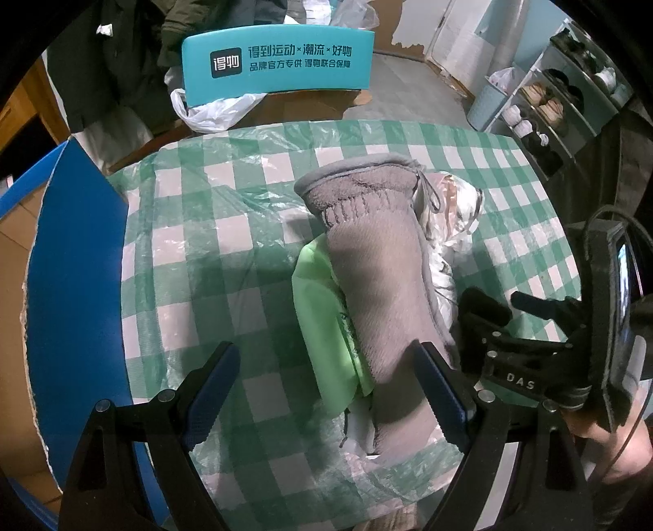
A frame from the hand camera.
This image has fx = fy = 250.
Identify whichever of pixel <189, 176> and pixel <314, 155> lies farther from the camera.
pixel <314, 155>
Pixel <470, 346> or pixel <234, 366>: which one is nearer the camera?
pixel <234, 366>
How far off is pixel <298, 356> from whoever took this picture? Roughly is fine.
187 millimetres
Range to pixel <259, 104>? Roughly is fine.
365 millimetres
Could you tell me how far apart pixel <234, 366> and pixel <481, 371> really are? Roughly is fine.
204 millimetres
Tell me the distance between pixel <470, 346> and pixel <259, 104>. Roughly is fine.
480 millimetres
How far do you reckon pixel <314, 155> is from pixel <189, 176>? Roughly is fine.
130 millimetres
